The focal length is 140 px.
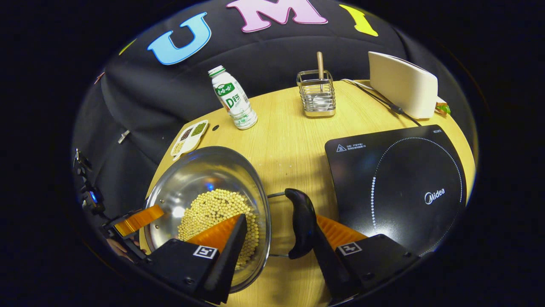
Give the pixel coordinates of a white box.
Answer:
(402, 89)

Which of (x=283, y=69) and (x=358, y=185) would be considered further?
(x=283, y=69)

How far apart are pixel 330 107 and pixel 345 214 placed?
0.827 feet

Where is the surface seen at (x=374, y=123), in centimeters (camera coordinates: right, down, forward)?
(22.2, -8.3, 23.4)

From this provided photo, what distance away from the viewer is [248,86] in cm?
55.4

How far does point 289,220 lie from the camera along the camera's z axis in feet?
0.581

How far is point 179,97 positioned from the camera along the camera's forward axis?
533 mm

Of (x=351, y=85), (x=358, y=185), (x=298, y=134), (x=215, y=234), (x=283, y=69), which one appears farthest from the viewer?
(x=283, y=69)

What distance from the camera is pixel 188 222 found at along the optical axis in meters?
0.193

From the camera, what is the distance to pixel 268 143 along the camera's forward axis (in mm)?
297

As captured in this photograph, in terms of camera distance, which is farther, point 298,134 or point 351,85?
point 351,85

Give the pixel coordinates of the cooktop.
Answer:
(400, 187)

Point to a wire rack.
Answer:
(316, 96)

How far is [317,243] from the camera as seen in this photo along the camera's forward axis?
93 millimetres

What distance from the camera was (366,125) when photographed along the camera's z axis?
0.237 meters

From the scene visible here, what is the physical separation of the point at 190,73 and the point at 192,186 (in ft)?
2.032

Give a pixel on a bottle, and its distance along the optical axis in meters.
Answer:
(233, 102), 0.293 meters

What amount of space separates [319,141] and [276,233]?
7.83 inches

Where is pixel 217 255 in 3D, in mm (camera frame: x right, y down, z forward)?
(-37, 74, 62)

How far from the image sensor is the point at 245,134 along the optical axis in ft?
1.142

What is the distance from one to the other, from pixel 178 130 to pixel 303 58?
0.798 m
